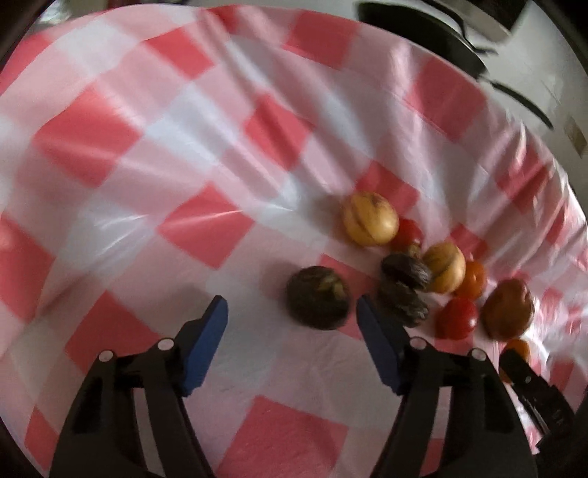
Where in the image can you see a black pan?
[423, 40]

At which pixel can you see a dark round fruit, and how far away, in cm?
(318, 302), 12.3 cm

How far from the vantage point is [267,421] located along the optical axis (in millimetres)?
89

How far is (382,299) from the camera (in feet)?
0.470

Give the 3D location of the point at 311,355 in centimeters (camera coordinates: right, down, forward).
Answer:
(1.0, 6.7, 12.1)

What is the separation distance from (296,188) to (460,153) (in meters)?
0.150

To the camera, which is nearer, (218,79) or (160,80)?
(160,80)

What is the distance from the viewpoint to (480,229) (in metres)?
0.175

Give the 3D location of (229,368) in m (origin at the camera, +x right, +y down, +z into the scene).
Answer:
(-0.035, 0.068, 0.104)

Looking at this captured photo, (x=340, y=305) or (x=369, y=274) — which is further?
(x=369, y=274)

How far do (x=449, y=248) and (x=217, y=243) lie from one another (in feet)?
0.611

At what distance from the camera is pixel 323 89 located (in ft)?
0.506

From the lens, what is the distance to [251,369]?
0.352 feet

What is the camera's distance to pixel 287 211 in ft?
0.633

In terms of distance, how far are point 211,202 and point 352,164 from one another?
121 millimetres

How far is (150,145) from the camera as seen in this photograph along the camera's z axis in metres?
0.111

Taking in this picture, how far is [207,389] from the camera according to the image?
0.305 feet

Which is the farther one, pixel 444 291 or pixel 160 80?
pixel 444 291

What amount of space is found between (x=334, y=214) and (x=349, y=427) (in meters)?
0.168
